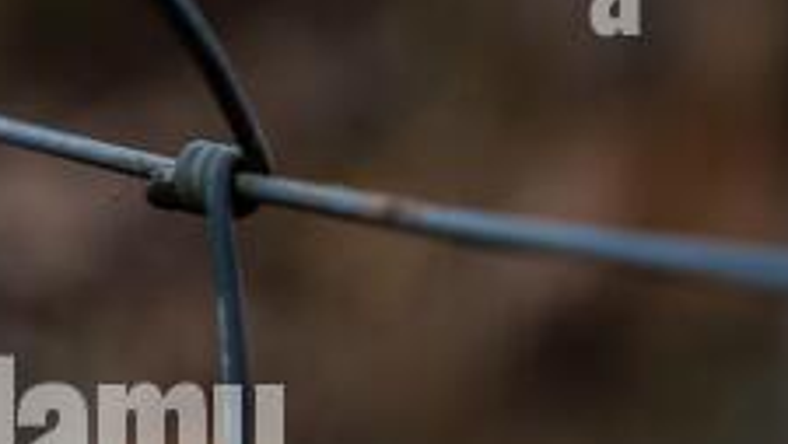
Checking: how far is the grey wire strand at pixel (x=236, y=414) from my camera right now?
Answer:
Roughly 460 mm.
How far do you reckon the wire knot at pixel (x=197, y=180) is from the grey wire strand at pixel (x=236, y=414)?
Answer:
It comes to 37 mm.
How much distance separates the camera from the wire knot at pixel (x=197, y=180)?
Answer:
That's 465 mm.
